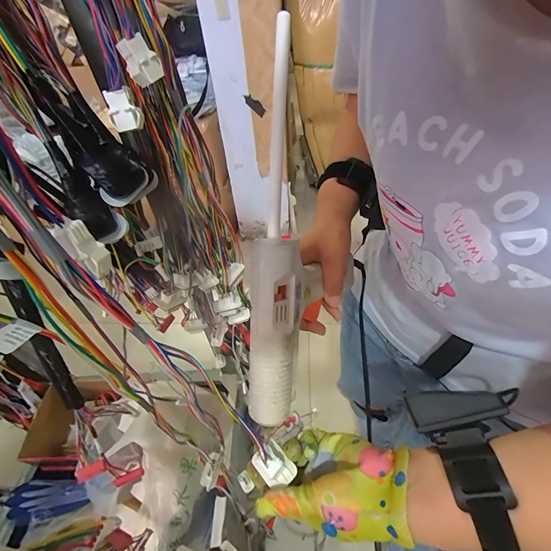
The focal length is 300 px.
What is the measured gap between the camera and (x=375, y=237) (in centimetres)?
42.3

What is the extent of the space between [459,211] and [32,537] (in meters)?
0.883

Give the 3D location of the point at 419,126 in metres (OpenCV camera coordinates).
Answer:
(0.099, -0.102, 0.208)

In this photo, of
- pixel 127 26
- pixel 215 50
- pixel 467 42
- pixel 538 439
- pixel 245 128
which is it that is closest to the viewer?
pixel 467 42

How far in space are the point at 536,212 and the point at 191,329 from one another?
1.581 feet

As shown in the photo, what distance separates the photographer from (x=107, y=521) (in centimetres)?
23.5

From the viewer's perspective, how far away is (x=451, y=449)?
0.230m

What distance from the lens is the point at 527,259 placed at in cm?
16.9

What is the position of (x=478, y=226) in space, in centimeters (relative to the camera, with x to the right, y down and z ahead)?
(12.6, -3.0, 18.8)

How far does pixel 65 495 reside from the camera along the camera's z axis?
0.615 metres

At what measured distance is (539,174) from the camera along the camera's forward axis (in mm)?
159

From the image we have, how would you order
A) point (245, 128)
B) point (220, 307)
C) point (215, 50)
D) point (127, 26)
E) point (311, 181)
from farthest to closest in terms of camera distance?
point (311, 181)
point (245, 128)
point (215, 50)
point (220, 307)
point (127, 26)

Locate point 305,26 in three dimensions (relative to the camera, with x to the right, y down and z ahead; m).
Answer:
(0.110, -0.907, 1.103)

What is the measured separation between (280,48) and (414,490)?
0.357 meters

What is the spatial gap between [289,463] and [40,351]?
236 mm

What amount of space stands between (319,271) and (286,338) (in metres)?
0.082

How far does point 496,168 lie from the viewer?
0.177 m

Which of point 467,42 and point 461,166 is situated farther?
point 461,166

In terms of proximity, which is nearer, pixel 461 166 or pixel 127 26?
pixel 461 166

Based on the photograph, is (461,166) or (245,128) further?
(245,128)

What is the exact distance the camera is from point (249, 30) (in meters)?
1.005

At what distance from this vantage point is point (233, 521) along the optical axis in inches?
23.28

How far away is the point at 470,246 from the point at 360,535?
0.224 m
